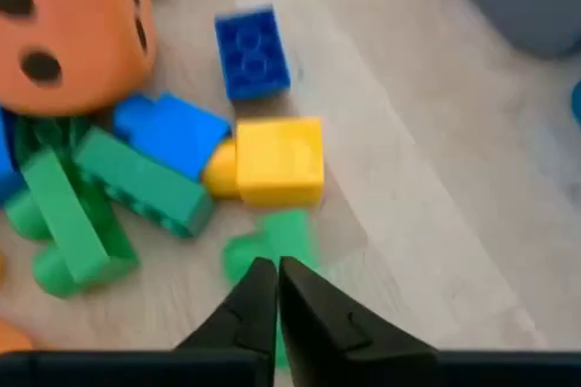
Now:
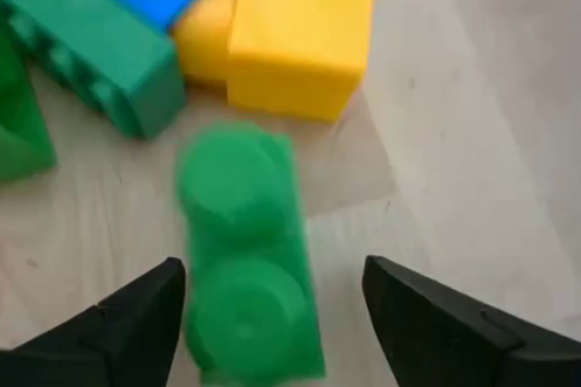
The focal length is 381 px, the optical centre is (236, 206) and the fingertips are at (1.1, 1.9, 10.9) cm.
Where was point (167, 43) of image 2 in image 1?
[200, 186]
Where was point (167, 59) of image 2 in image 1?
[202, 195]
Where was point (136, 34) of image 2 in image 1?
[180, 184]
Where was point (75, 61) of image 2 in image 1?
[147, 210]
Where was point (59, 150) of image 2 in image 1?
[140, 256]
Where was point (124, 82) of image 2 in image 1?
[178, 216]
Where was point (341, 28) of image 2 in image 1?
[303, 157]
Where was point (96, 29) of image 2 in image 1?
[156, 187]
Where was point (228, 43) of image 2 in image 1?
[236, 179]
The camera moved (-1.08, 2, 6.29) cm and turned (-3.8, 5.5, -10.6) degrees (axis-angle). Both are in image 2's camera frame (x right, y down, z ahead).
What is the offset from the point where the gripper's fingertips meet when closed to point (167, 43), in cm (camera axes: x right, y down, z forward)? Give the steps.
Same point in image 1: (200, 186)
Lens distortion: small
With the camera's turn undone = (200, 186) rotated by (3.8, -5.5, 10.6) degrees = (169, 150)
Parallax in y = 150 - 43 = 107 px
Pixels from centre = 150 - 206 = -56 px
Depth = (focal length * move down - pixels from centre * move ahead) / parallax = (381 * 2 - (-56) * 6.29) / 107 = (762 - (-352.24)) / 107 = 1114.24 / 107 = 10.4 cm
Right of the camera = (x - centre x) * depth / focal length = (167 - 236) * 10.4 / 381 = -1.9 cm
Down from the camera = (y - centre y) * depth / focal length = (43 - 206) * 10.4 / 381 = -4.4 cm
From the fingertips = (right, down, depth) - fingertips = (-1.9, -4.4, 10.4) - (1.1, 1.9, 10.9) = (-3.0, -6.3, -0.5) cm
Would closing now pinch that exact spot? no
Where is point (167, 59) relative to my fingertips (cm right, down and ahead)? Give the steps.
Same point in image 1: (202, 195)
Lens distortion: small
With the camera's turn undone = (202, 195) rotated by (3.8, -5.5, 10.6) degrees = (170, 160)
Parallax in y = 160 - 59 = 101 px
Pixels from centre = 160 - 206 = -46 px
Depth = (focal length * move down - pixels from centre * move ahead) / parallax = (381 * 2 - (-46) * 6.29) / 101 = (762 - (-289.34)) / 101 = 1051.34 / 101 = 10.4 cm
Right of the camera = (x - centre x) * depth / focal length = (167 - 236) * 10.4 / 381 = -1.9 cm
Down from the camera = (y - centre y) * depth / focal length = (59 - 206) * 10.4 / 381 = -4.0 cm
From the fingertips = (right, down, depth) - fingertips = (-1.9, -4.0, 10.4) - (1.1, 1.9, 10.9) = (-3.0, -5.9, -0.5) cm
Would closing now pinch that exact spot? no
